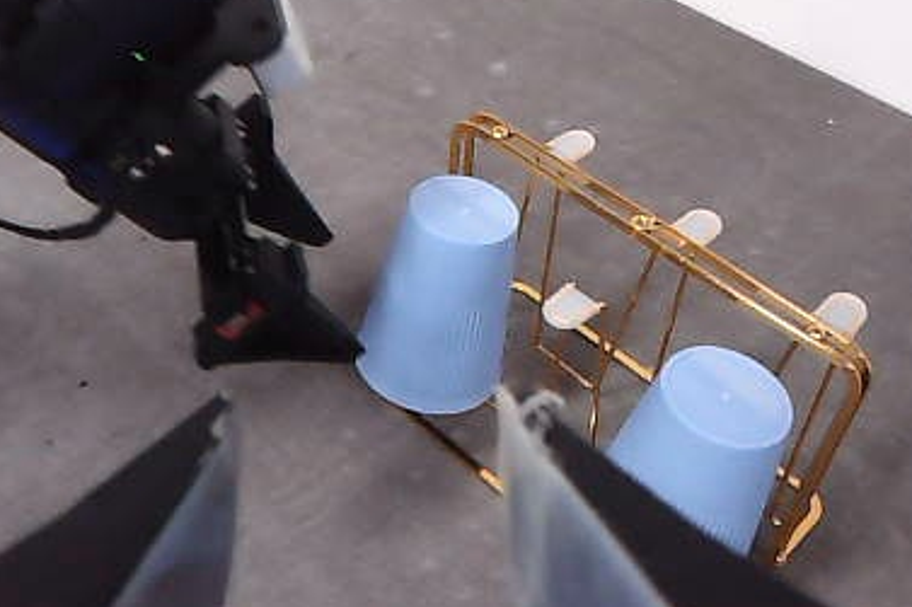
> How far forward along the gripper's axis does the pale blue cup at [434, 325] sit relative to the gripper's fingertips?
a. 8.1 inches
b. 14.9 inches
b
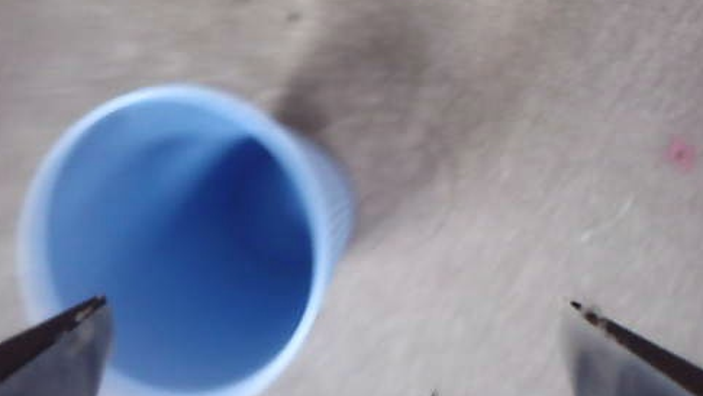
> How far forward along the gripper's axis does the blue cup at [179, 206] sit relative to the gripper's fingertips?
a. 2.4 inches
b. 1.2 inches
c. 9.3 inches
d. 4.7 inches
d
